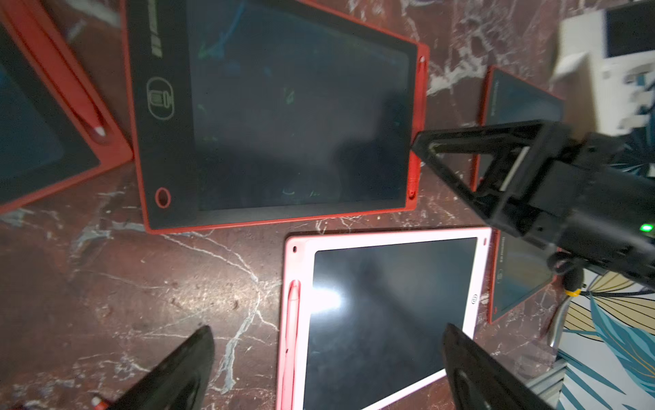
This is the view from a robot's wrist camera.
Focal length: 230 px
Operator: Please report the distance between the lens and the pink stylus at pixel (293, 319).
[1] 18.6 cm [2] 40.5 cm [3] 27.4 cm
Robot: 1
Operator: depth from camera for the point at (549, 98)
[1] 32.9 cm [2] 17.3 cm [3] 62.6 cm
Robot: 1
Operator: Compared to the point at (86, 88), how much farther from the lens is the point at (589, 258)?
[1] 3.2 cm [2] 6.0 cm
Robot: 1
